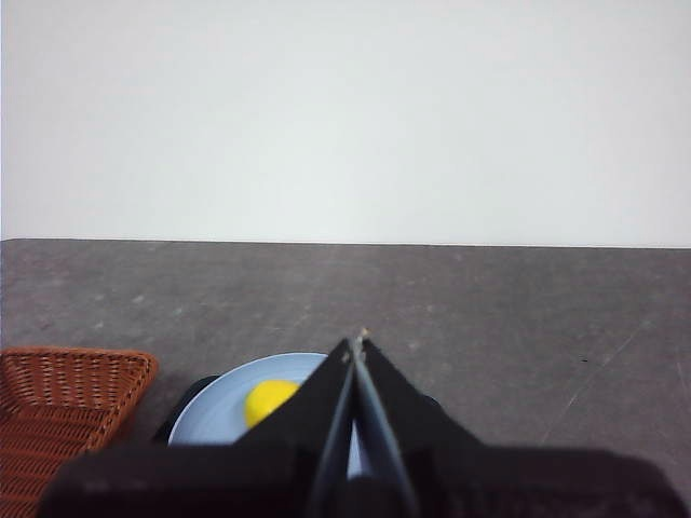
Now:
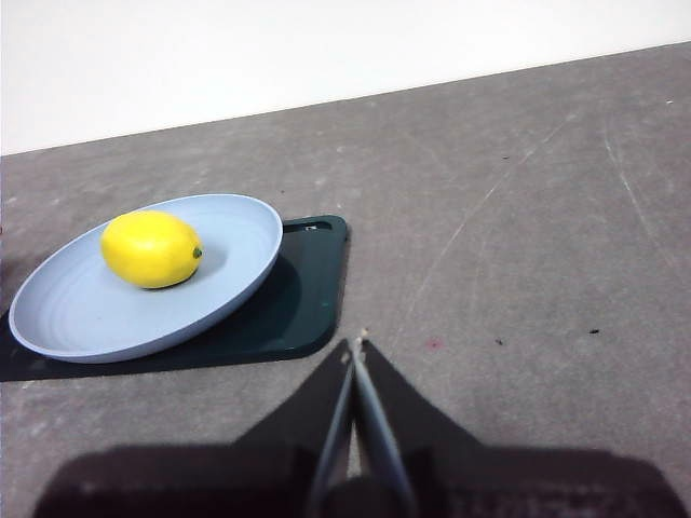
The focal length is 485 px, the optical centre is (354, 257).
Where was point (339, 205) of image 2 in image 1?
[432, 380]
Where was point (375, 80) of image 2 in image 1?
[462, 234]
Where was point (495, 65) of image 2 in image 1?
[574, 239]
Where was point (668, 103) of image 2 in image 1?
out of view
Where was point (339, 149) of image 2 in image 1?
[429, 308]
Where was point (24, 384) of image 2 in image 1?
out of view
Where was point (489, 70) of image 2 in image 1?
[568, 243]
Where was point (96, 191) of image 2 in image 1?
[214, 307]
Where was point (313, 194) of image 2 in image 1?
[408, 360]
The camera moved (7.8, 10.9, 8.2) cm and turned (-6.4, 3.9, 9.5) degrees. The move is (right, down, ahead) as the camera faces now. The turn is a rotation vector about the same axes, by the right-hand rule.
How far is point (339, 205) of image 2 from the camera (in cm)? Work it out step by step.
Match in image 1: (432, 380)
Lens distortion: small
Corrected for the turn = (432, 380) rotated by (6.4, -3.9, -9.5) degrees = (412, 312)
Disparity in y = 312 - 205 = 107 px
Pixels from centre = 312 - 257 = 55 px
Depth = (focal length * move down - pixels from centre * move ahead) / disparity = (485 * 10.9 - 55 * 8.2) / 107 = (5286.5 - 451) / 107 = 4835.5 / 107 = 45.2 cm
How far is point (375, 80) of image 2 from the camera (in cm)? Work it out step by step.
Match in image 1: (462, 234)
Lens distortion: small
Corrected for the turn = (462, 234) rotated by (6.4, -3.9, -9.5) degrees = (419, 165)
Disparity in y = 165 - 80 = 85 px
Pixels from centre = 165 - 257 = -92 px
Depth = (focal length * move down - pixels from centre * move ahead) / disparity = (485 * 10.9 - (-92) * 8.2) / 85 = (5286.5 - (-754.4)) / 85 = 6040.9 / 85 = 71.1 cm
